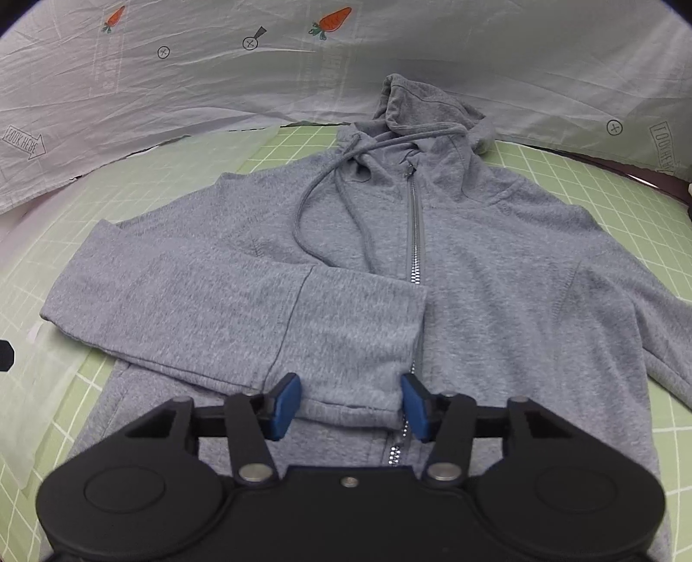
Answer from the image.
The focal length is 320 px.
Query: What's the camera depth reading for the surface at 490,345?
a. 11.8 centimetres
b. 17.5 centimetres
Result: b
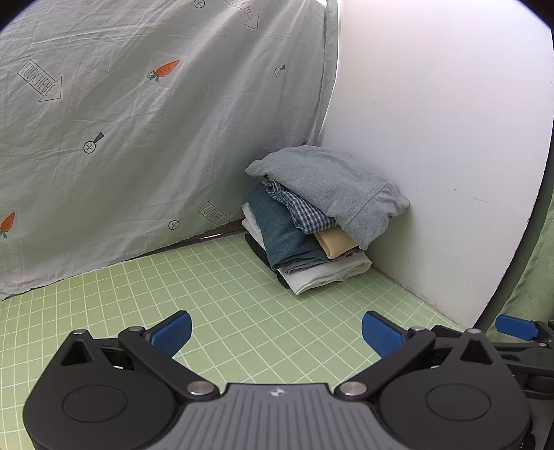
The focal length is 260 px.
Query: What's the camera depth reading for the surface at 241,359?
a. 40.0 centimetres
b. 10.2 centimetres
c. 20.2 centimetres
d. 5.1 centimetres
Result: a
